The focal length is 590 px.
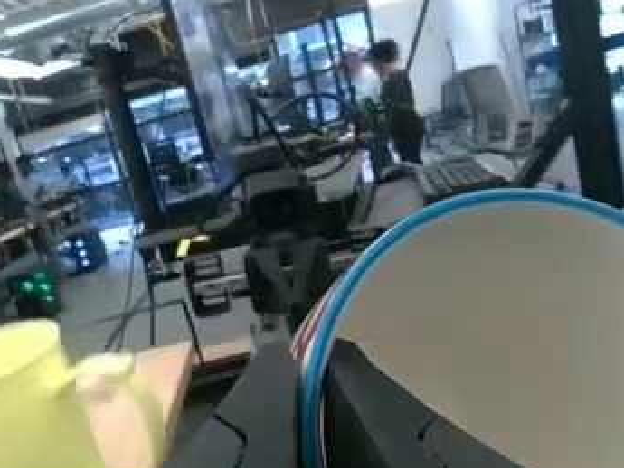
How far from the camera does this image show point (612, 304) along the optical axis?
11.8cm

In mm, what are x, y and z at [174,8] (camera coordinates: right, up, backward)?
(-258, 419, -1090)

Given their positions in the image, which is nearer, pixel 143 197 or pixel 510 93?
pixel 143 197

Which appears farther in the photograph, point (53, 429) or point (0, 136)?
point (0, 136)

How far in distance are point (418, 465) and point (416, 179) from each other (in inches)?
52.21

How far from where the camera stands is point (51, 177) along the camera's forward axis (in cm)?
536.2

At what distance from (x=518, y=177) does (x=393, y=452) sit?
671 mm

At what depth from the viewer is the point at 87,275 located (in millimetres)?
5568

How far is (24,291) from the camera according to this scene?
15.419 ft

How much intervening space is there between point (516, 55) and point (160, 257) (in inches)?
178.99

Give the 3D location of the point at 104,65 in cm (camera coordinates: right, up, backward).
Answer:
(-42.7, 34.3, -118.0)

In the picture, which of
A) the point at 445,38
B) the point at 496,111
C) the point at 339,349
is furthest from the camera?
the point at 445,38

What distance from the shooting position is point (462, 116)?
4900 mm

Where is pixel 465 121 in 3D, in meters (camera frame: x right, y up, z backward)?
(1.211, 0.888, -4.884)

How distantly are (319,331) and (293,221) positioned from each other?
439 mm

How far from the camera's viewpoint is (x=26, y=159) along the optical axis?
528.2cm

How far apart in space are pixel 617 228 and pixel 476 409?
1.75 inches

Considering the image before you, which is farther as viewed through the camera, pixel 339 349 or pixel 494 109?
pixel 494 109

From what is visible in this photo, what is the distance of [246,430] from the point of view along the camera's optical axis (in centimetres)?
6.8

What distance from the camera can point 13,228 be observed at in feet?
16.219

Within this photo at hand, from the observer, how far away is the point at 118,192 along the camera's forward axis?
18.462ft

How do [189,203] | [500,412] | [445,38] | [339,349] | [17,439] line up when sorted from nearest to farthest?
[339,349]
[500,412]
[17,439]
[189,203]
[445,38]

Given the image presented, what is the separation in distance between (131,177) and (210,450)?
1219 millimetres
